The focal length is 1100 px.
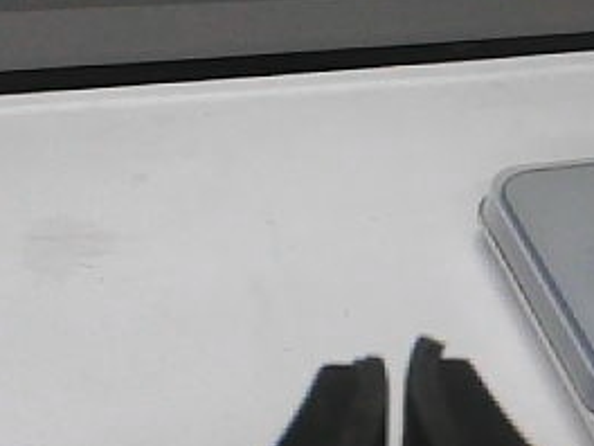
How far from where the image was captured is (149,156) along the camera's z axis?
1.875ft

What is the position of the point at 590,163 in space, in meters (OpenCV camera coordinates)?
(0.140, -0.028, 0.515)

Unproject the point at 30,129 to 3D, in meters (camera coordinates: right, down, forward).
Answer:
(-0.137, -0.049, 0.585)

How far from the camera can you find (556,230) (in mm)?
476

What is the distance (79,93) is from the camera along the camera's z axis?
613 mm

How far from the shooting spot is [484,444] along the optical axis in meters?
0.098

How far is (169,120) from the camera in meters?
0.597

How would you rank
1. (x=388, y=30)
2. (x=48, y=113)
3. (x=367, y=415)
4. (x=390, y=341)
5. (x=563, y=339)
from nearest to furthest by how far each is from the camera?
(x=367, y=415) → (x=563, y=339) → (x=390, y=341) → (x=48, y=113) → (x=388, y=30)

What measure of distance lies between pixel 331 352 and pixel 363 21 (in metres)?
0.242

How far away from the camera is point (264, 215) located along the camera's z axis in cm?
53.8

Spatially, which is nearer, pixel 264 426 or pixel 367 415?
pixel 367 415

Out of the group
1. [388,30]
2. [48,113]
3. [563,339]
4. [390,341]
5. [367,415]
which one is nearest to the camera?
[367,415]

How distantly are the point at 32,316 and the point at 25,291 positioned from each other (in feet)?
0.054

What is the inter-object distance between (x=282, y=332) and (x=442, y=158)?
0.508 ft

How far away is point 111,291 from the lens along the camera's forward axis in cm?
49.3

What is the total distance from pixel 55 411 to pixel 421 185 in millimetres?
217

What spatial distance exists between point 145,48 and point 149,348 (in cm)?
21.3

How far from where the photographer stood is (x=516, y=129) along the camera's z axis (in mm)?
603

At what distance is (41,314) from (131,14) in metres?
0.195

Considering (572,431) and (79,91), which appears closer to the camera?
(572,431)

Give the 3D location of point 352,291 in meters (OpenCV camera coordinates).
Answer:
(0.025, 0.031, 0.498)

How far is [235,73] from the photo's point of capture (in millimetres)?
646

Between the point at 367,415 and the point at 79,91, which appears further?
the point at 79,91
